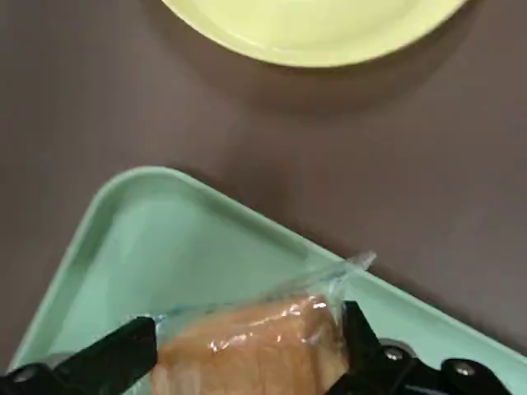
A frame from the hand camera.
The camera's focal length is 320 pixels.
Should the hand be moved left or right to match up with the yellow plate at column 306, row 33?
Answer:
Right.
L/R offset to the tray at column 158, row 239 from the tips? Measure in mm.
Answer:
Left by 47mm.
how far forward must the claw go to be level with the tray at column 158, row 239
Measure in mm.
Answer:
Approx. 13mm.
What forward advance puts the fingertips level with the yellow plate? Measure in mm.
Answer:
Approx. 16mm.
